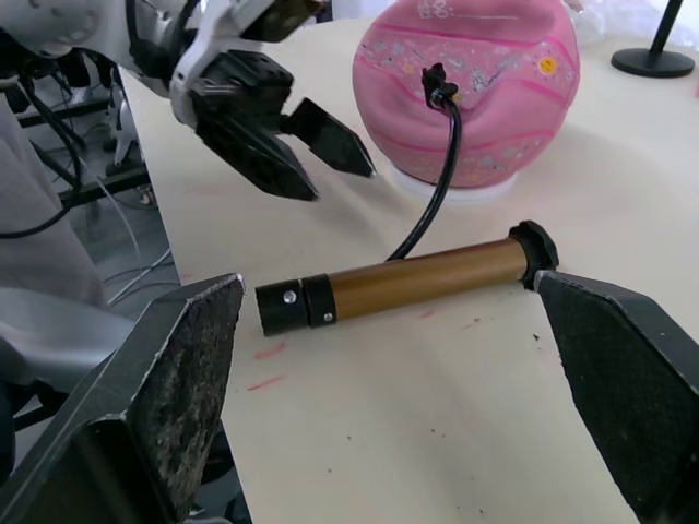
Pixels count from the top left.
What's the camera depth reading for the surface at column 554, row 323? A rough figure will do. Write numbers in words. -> nine centimetres
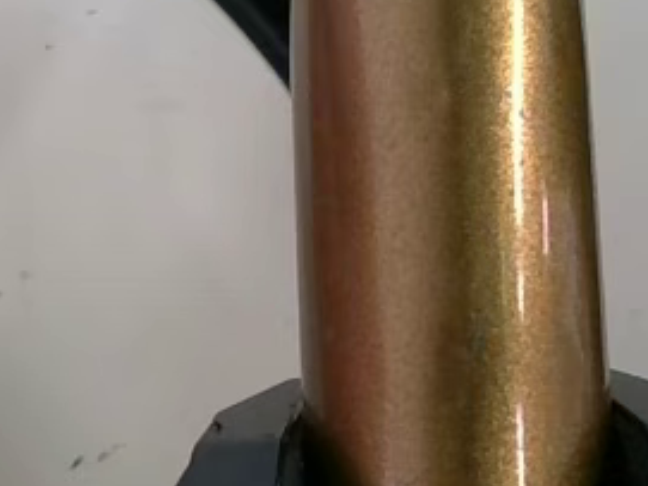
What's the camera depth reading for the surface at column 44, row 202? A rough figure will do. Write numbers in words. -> seventeen centimetres
